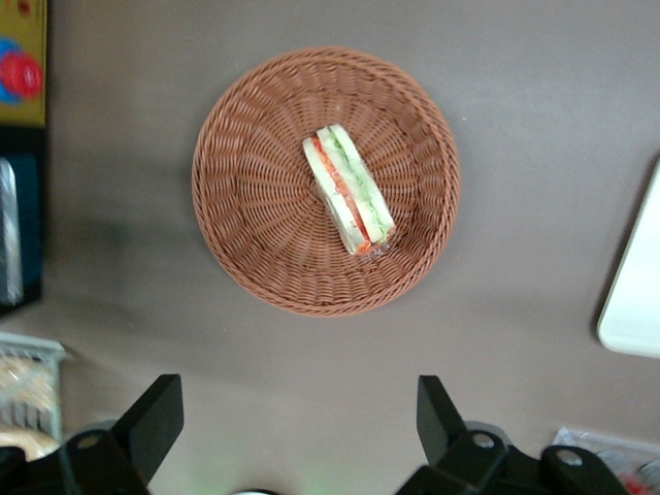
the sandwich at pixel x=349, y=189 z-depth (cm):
39.6
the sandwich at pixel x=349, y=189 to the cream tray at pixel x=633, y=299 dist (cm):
39.8
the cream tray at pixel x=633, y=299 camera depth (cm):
50.1
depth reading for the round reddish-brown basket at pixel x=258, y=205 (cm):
48.6
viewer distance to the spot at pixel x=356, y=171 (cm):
40.3
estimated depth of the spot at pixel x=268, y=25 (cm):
43.9
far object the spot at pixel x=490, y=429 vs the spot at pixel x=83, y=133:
spot at pixel x=490, y=429
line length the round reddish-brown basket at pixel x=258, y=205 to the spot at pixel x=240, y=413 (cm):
31.8
